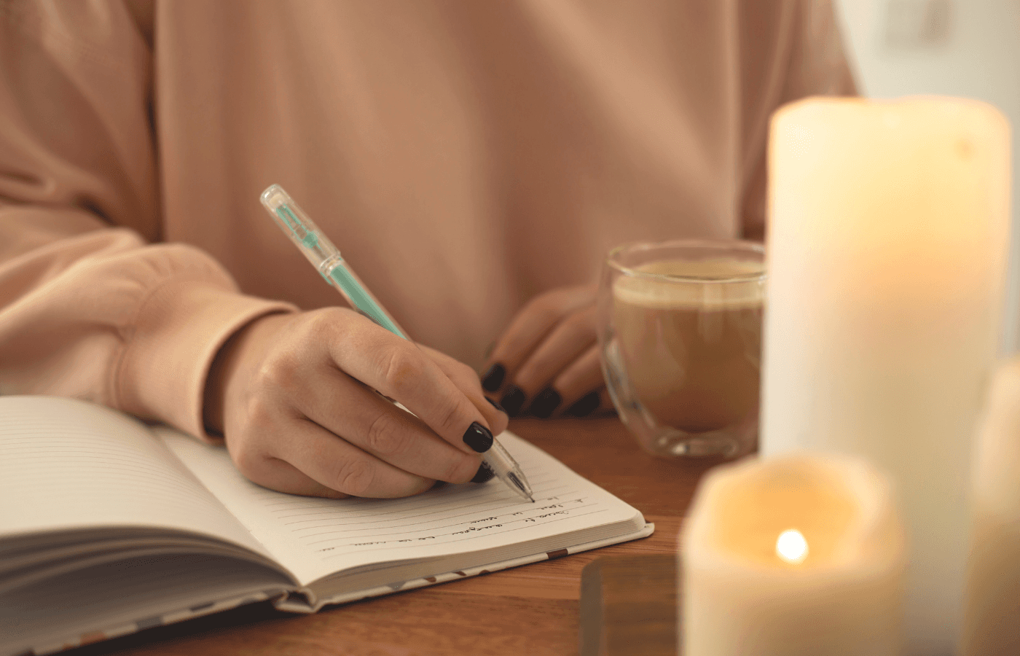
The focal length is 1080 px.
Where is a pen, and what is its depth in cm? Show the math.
Pixel: (365, 304)
Endpoints: (267, 191), (533, 500)
Span in pixels = √((533 − 267)² + (500 − 191)²) = 408 px
True span ≈ 15.2 cm
Distance = focal length × true span ÷ span in pixels = 1080 × 15.2 ÷ 408 = 40.2 cm
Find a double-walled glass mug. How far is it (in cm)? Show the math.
Pixel: (685, 344)
Endpoints: (675, 242), (695, 454)
Span in pixels = √((695 − 675)² + (454 − 242)²) = 213 px
True span ≈ 8.0 cm
Distance = focal length × true span ÷ span in pixels = 1080 × 8.0 ÷ 213 = 40.6 cm
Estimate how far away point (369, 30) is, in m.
0.558
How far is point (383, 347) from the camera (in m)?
0.359
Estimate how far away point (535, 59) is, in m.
0.580
